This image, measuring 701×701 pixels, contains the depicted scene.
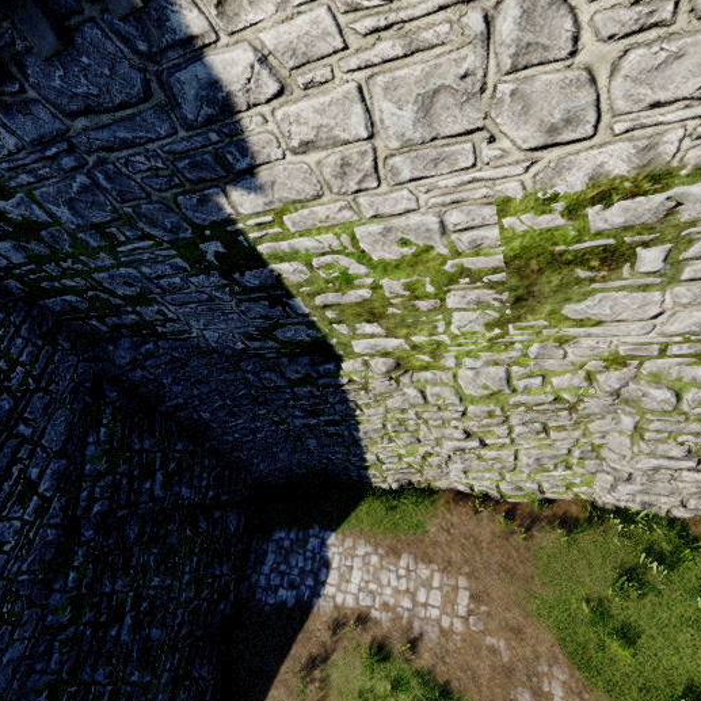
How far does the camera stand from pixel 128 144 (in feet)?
15.7

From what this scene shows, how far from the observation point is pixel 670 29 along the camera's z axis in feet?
10.5

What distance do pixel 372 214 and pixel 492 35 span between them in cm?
217

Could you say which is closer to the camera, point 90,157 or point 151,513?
point 90,157

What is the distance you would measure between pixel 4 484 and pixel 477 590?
418 inches

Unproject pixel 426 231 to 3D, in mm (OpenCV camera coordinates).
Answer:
(915, -1463, 5316)

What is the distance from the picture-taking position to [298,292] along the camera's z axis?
6.89 metres

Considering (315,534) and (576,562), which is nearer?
(576,562)

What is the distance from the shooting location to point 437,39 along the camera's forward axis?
136 inches

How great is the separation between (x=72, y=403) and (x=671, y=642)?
13571mm

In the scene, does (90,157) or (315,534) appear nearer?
(90,157)

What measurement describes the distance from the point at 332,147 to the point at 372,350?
14.3 ft

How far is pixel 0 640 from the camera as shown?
26.6 ft

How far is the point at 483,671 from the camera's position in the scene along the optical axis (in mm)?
10027

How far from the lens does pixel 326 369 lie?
893 centimetres

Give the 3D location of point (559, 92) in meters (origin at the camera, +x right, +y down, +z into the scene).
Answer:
(1.75, -2.17, 3.69)

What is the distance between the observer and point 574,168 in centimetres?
430

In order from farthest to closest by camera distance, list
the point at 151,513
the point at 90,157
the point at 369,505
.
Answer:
the point at 369,505, the point at 151,513, the point at 90,157

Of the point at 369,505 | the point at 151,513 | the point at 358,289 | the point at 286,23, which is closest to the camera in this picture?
the point at 286,23

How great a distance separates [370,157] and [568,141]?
1.86 meters

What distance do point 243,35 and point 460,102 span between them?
197 cm

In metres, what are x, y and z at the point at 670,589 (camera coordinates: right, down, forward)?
(6.67, 4.99, 9.57)

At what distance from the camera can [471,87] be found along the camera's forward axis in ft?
12.3
